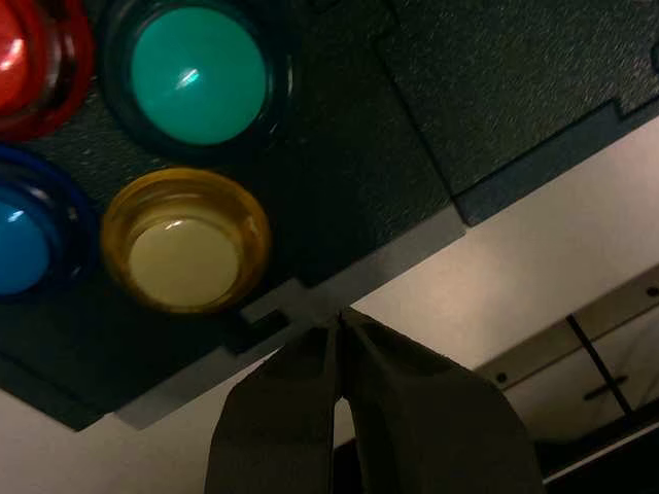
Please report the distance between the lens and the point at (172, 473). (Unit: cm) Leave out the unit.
27.0
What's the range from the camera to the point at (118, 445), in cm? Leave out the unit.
24.8
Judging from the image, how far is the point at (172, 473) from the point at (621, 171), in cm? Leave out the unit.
29.8
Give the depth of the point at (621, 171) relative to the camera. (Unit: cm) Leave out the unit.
21.2
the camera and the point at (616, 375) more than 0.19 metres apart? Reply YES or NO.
YES.
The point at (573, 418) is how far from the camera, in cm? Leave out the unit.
43.7
